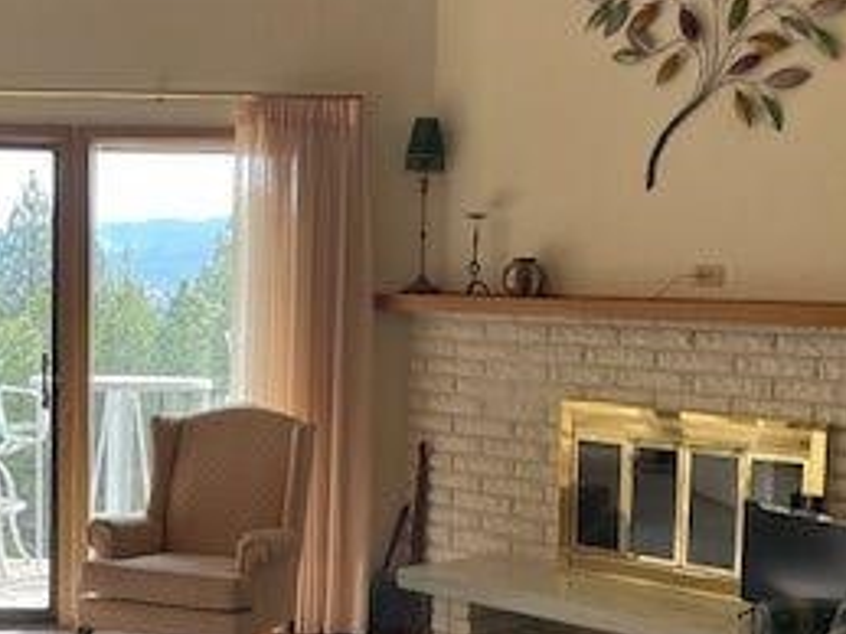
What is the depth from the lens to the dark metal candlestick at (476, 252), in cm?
653.9
